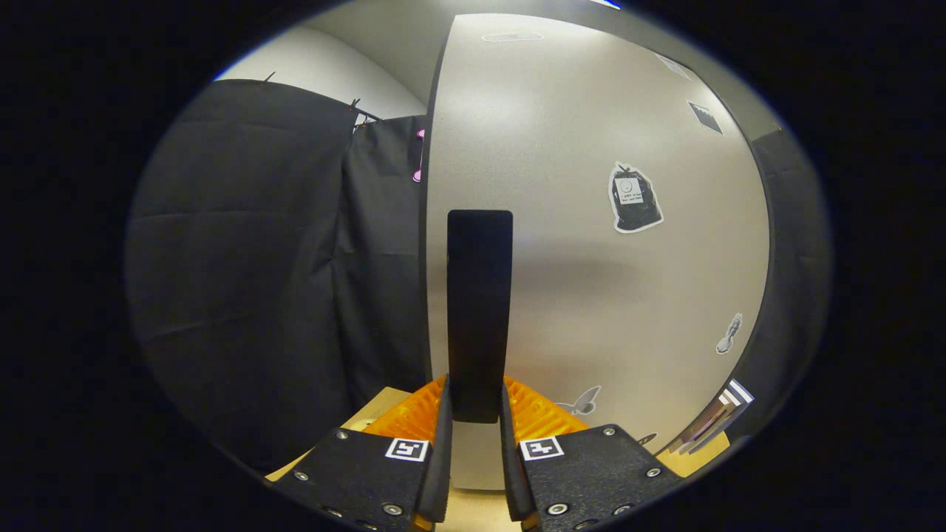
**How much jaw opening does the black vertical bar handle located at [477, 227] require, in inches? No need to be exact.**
I'd estimate 1in.

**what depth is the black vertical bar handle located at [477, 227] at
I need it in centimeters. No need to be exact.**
Around 10cm.

